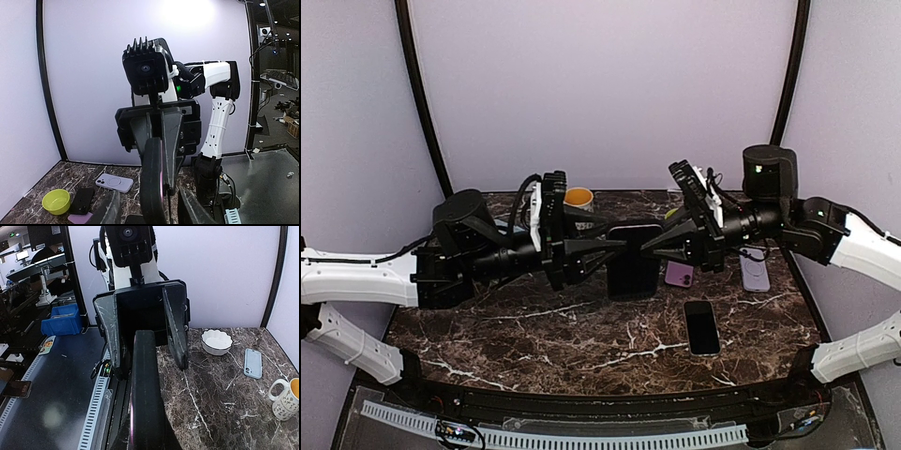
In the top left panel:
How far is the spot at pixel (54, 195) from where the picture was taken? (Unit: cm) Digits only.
49
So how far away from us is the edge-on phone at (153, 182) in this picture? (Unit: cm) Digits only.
8
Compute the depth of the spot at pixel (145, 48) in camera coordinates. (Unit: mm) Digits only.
124
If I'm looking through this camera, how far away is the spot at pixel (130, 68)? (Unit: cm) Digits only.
14
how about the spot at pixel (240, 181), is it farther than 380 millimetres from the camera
yes
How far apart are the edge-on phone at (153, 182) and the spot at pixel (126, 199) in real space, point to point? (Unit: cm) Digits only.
53
